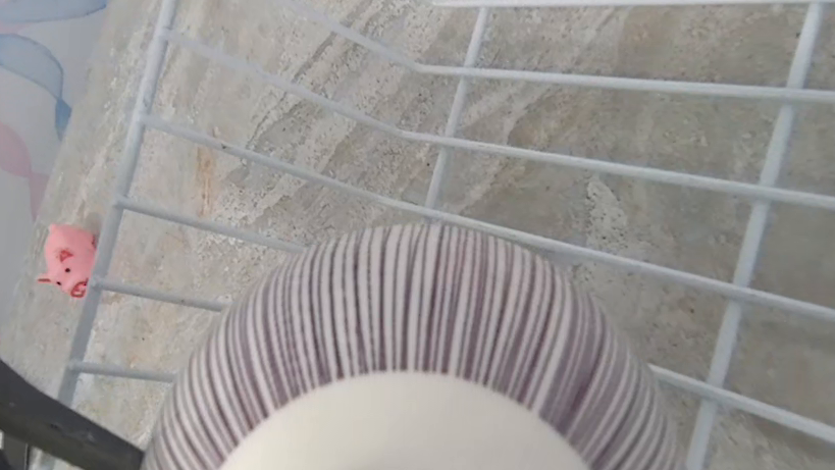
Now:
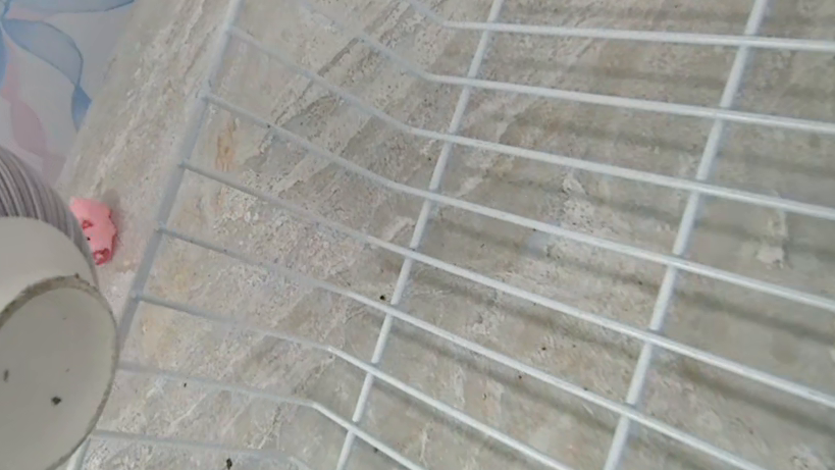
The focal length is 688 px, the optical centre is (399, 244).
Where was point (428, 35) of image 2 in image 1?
[419, 17]
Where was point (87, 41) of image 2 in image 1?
[65, 50]
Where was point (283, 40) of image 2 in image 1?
[261, 35]
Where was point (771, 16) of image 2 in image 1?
out of view
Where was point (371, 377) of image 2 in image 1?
hidden
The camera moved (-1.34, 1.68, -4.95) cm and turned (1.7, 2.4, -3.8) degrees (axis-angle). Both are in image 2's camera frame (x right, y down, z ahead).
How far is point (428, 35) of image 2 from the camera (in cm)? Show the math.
Same point in image 1: (419, 17)
Lens distortion: small, but non-square pixels can throw off triangulation
Estimated depth ≈ 35.7 cm
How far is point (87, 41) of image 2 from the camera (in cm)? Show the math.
Same point in image 1: (65, 50)
Lens distortion: small, but non-square pixels can throw off triangulation
Estimated depth ≈ 61.9 cm
